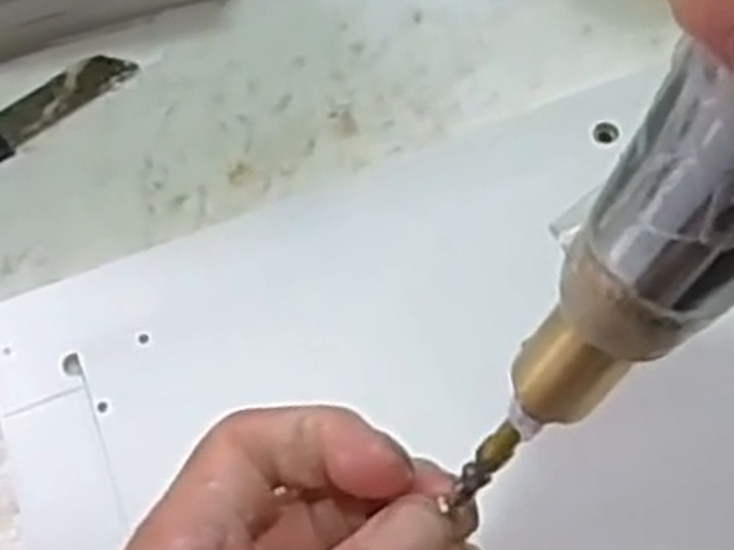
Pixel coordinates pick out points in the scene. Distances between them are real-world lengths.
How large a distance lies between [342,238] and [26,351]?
108 millimetres

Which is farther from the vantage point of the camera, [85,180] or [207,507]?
[85,180]

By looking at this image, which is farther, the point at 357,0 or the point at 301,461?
the point at 357,0

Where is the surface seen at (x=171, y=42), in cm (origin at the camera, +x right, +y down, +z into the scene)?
(-7.4, -8.8, 44.3)

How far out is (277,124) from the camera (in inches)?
16.41

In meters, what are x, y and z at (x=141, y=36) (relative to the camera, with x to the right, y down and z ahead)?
(-0.087, -0.092, 0.448)

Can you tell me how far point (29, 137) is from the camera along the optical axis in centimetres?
41.9

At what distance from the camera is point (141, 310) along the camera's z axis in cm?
37.1

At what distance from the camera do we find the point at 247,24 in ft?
1.46

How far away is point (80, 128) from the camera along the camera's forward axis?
42.0 centimetres

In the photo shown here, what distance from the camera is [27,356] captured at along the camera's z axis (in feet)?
1.19

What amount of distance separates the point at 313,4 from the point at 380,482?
0.784 feet

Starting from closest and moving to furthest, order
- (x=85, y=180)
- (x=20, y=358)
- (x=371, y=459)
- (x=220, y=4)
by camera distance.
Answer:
(x=371, y=459), (x=20, y=358), (x=85, y=180), (x=220, y=4)

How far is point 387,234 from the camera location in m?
0.39

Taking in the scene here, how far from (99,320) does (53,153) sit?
0.08 meters

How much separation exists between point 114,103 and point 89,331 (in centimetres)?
9.9

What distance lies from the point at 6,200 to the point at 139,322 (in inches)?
3.09

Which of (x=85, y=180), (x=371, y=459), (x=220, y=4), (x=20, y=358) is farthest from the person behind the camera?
(x=220, y=4)

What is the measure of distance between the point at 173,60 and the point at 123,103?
0.087 feet

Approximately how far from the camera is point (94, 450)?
347 mm

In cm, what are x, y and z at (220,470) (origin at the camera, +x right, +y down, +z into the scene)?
(-3.4, 4.6, 27.3)

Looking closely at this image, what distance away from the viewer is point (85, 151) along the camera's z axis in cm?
41.5

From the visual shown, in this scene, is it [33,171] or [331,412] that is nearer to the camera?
[331,412]
